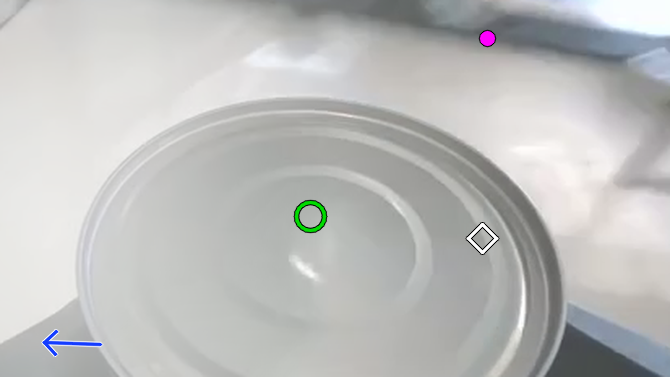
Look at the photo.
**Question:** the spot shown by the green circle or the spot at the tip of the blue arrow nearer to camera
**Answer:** the spot at the tip of the blue arrow

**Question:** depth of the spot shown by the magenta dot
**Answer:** 60.5cm

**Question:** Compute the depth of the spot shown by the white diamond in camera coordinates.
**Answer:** 10.0cm

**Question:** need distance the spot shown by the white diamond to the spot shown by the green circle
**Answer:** 3.2cm

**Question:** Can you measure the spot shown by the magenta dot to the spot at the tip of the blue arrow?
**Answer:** 59.9cm

